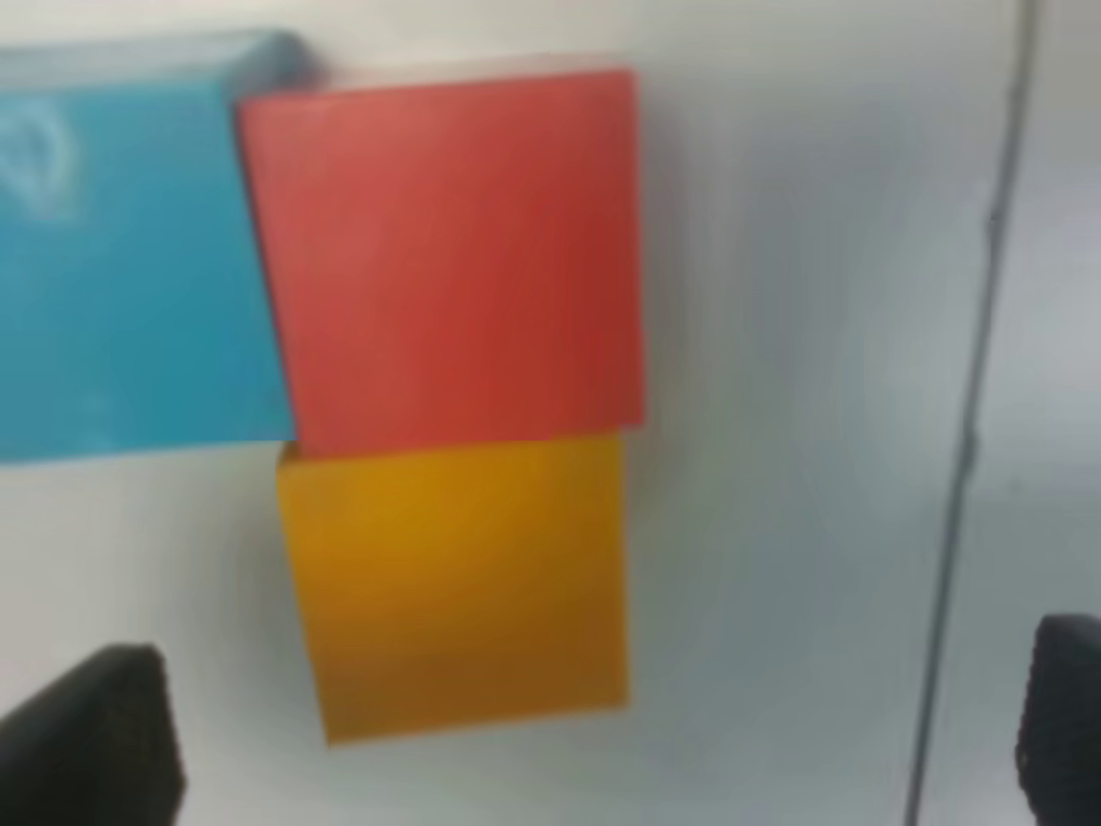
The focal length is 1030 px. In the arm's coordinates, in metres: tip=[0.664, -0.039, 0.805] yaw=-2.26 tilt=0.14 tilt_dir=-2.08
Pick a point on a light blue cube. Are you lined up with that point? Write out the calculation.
Light blue cube: at (140, 345)
Going straight down, the gripper lands at: (529, 490)
Offset right in the picture ≈ -0.046 m
Offset up in the picture ≈ 0.040 m
Picture right, in the arm's axes = (cos(yaw), sin(yaw)) = (cos(-2.26), sin(-2.26)) = (-0.636, -0.772)
Picture up, in the arm's axes = (-sin(yaw), cos(yaw)) = (0.772, -0.636)
Move = offset right × picture right + offset up × picture up = -0.046 × (-0.636, -0.772) + 0.040 × (0.772, -0.636) = (0.060, 0.010) m
New position = tip + move = (0.664, -0.039) + (0.060, 0.010) = (0.724, -0.029) m
Distance to move = √(0.060² + 0.010²) = 0.061 m
Lined up (within 0.02 m)? 0.061 ≥ 0.02, so no
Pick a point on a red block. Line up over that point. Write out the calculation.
Red block: at (449, 224)
Going straight down, the gripper lands at: (529, 490)
Offset right in the picture ≈ -0.013 m
Offset up in the picture ≈ 0.052 m
Picture right, in the arm's axes = (cos(yaw), sin(yaw)) = (cos(-2.26), sin(-2.26)) = (-0.636, -0.772)
Picture up, in the arm's axes = (-sin(yaw), cos(yaw)) = (0.772, -0.636)
Move = offset right × picture right + offset up × picture up = -0.013 × (-0.636, -0.772) + 0.052 × (0.772, -0.636) = (0.048, -0.023) m
New position = tip + move = (0.664, -0.039) + (0.048, -0.023) = (0.712, -0.062) m
Distance to move = √(0.048² + (-0.023)²) = 0.053 m
Lined up before moving (within 0.02 m)? 0.053 ≥ 0.02, so no
